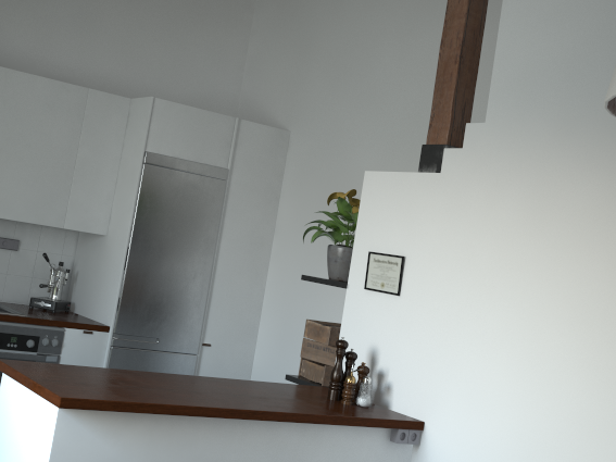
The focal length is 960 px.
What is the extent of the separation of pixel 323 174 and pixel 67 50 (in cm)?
193

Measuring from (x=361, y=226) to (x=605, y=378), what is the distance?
61.1 inches

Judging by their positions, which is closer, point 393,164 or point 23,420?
point 23,420

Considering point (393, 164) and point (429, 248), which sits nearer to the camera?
point (429, 248)

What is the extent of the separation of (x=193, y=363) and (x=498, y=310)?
8.91 ft

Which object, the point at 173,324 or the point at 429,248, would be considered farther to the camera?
the point at 173,324

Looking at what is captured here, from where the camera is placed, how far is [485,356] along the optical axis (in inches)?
159

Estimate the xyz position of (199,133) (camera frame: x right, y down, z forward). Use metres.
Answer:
(-0.70, -0.63, 6.15)

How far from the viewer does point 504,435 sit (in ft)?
12.8

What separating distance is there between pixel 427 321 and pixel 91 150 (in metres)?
2.70

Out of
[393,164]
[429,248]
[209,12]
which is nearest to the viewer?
[429,248]

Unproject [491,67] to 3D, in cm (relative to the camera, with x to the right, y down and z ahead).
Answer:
(97, -86, 514)

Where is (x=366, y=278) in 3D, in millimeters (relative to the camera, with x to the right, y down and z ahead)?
(278, 227, 4689)

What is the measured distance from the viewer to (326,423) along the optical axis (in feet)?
13.0

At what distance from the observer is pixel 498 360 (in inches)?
157

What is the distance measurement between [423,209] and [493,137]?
0.50 m

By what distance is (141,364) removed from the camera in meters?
6.00

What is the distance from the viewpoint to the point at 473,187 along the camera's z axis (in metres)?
4.22

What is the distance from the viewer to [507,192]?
4.06 meters

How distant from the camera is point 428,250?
14.4ft

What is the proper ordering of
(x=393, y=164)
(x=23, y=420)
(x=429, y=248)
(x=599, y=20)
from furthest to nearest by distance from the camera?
(x=393, y=164) → (x=429, y=248) → (x=599, y=20) → (x=23, y=420)

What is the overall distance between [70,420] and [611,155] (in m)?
2.19

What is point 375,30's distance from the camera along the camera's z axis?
19.6 ft
